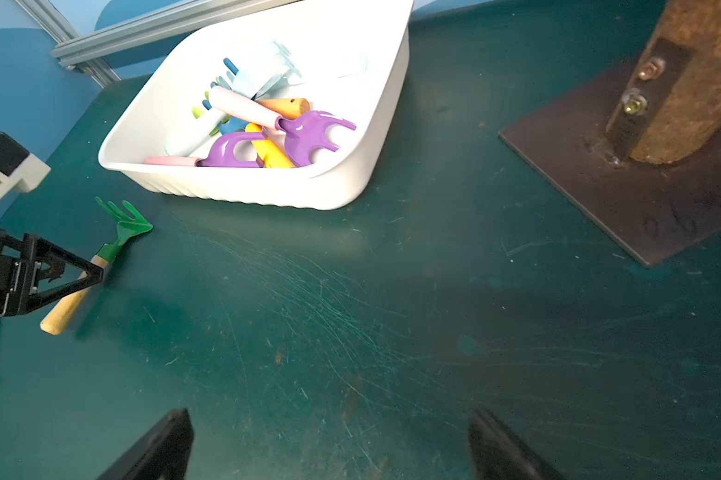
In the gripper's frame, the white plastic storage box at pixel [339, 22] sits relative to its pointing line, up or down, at 0.158 meters up.
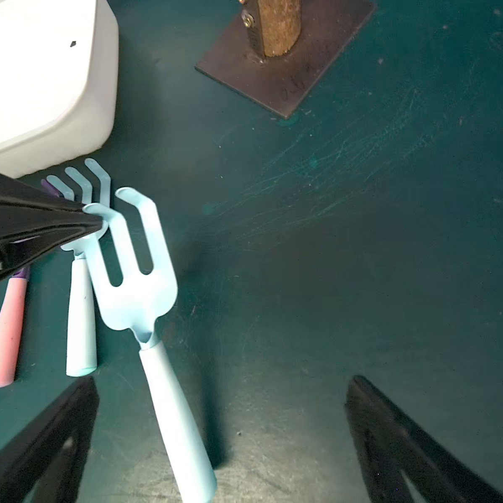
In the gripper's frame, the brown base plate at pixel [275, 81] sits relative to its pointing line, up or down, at 0.096 meters up.
